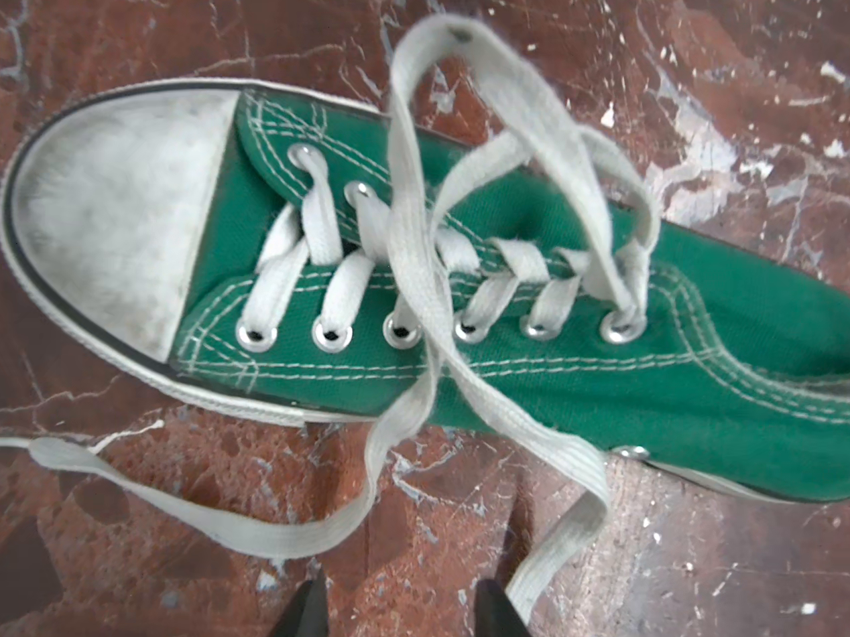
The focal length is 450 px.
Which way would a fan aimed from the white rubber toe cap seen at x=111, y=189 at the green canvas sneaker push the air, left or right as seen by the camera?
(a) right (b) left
(a) right

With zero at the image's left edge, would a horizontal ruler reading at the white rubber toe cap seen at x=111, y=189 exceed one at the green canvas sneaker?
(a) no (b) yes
(a) no

